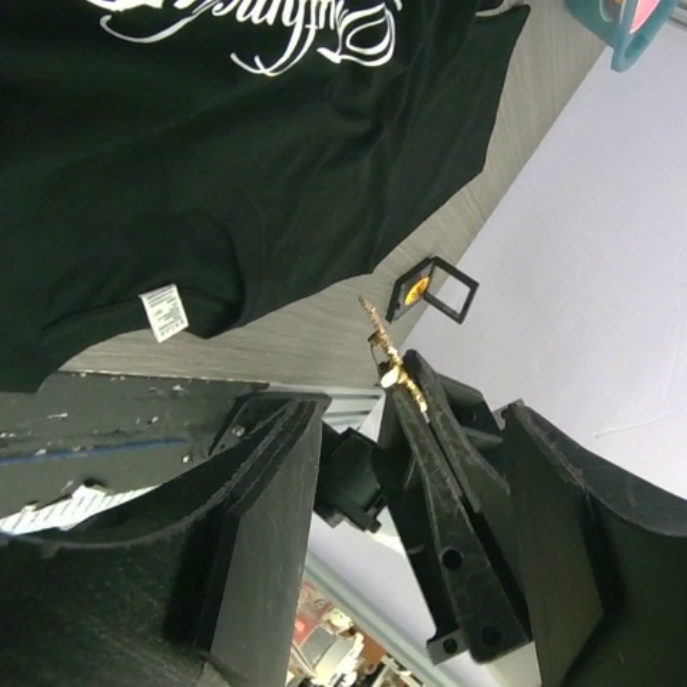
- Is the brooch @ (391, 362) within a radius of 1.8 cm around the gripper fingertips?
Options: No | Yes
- No
